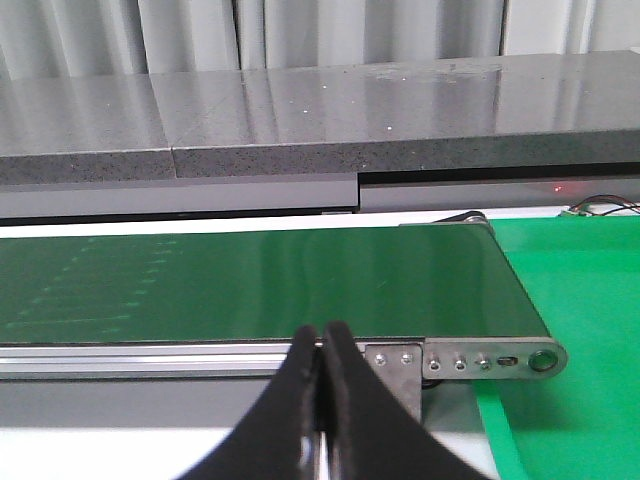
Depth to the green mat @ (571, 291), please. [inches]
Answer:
17.2 inches
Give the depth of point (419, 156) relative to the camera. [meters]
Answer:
0.573 meters
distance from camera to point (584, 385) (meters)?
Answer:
0.340 meters
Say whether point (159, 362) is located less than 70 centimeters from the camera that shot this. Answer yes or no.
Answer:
yes
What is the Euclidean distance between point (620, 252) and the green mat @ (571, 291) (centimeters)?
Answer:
9.7 centimeters
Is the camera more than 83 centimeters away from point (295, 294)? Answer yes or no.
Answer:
no
